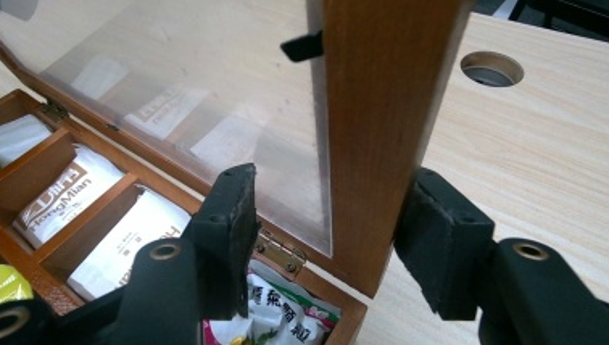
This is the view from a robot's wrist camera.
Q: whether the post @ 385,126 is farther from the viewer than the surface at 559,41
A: No
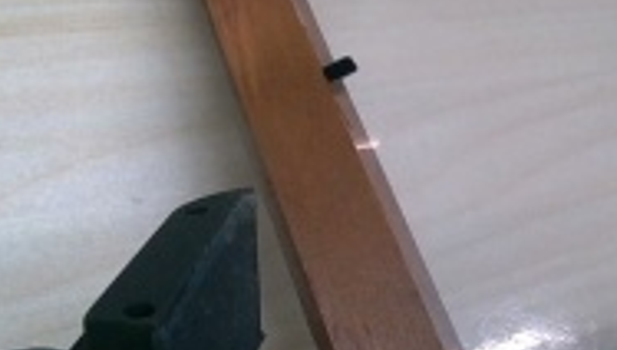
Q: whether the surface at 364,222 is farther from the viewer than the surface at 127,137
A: No
